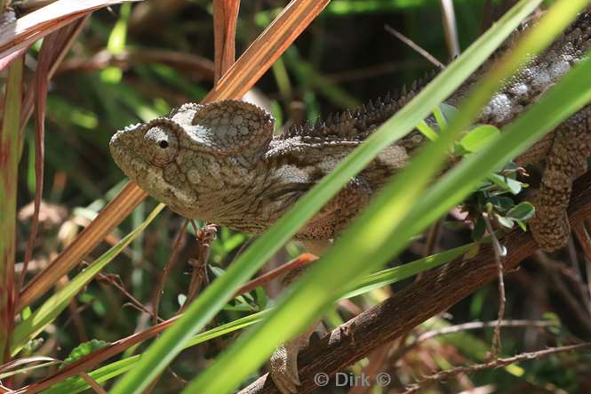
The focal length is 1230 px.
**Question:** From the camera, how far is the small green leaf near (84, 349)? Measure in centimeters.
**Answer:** 37.7

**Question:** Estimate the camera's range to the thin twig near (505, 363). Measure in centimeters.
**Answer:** 39.1

